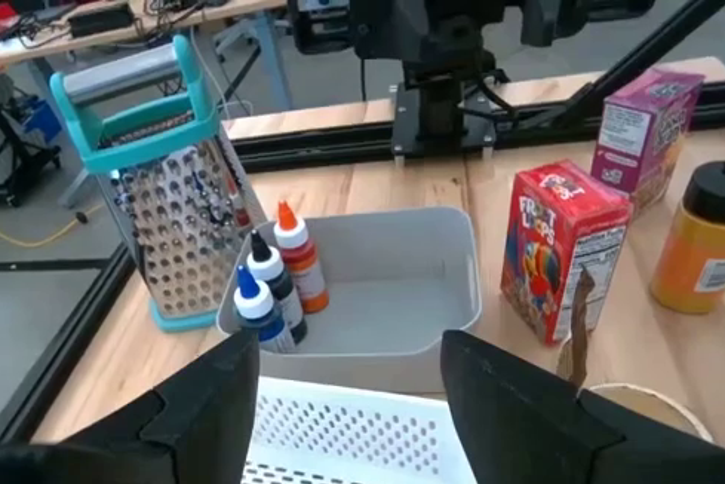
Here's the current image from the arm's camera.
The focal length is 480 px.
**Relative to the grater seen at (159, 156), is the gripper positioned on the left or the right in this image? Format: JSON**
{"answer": "right"}

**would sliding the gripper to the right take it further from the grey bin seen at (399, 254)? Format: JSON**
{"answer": false}

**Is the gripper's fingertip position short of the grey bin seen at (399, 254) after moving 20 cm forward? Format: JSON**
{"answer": true}

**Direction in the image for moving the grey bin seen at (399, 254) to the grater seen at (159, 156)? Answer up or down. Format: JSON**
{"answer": "up"}

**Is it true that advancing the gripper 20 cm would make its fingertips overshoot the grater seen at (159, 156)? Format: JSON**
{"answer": false}

